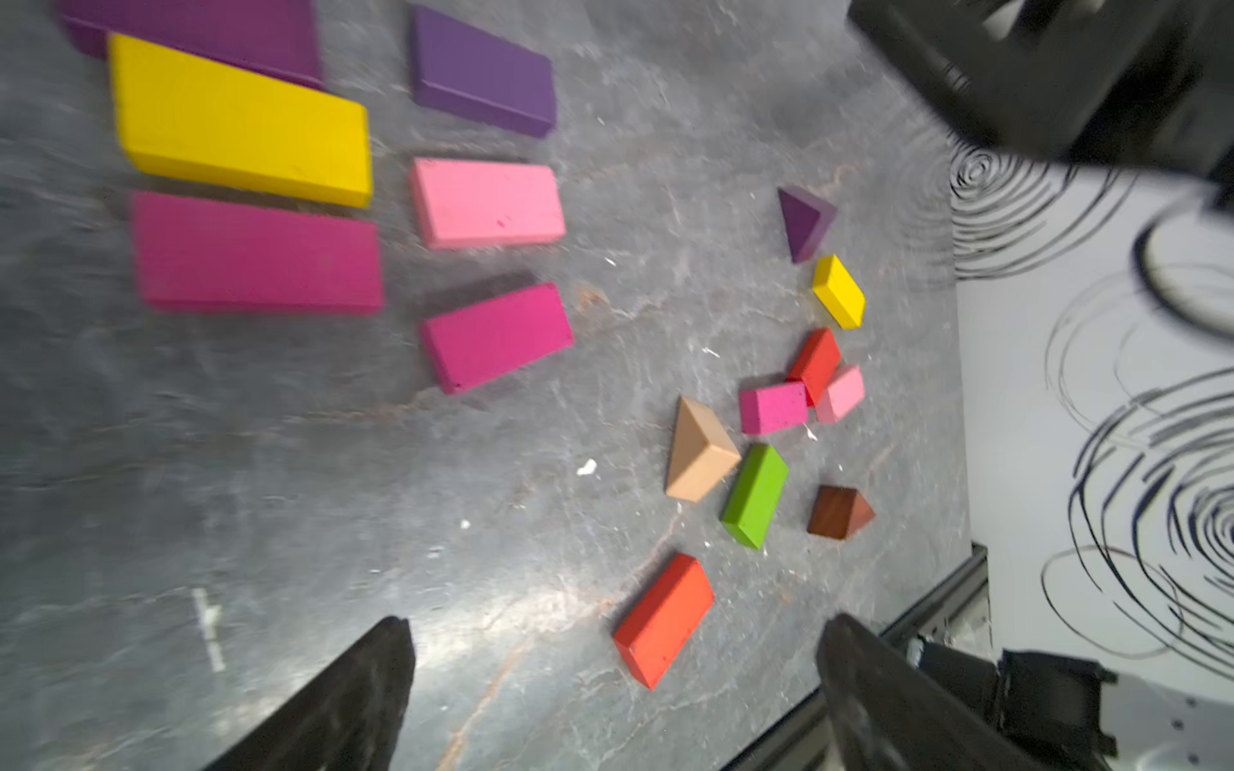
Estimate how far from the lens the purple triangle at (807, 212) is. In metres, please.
Close to 0.328 m.

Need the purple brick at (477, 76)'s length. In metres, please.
Around 0.061 m long.

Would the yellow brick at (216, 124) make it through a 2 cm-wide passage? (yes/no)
No.

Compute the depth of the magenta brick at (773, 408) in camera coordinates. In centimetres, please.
Roughly 29.7 cm.

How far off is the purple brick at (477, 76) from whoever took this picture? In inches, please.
Its depth is about 7.0 in.

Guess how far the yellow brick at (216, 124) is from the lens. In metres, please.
Around 0.129 m.

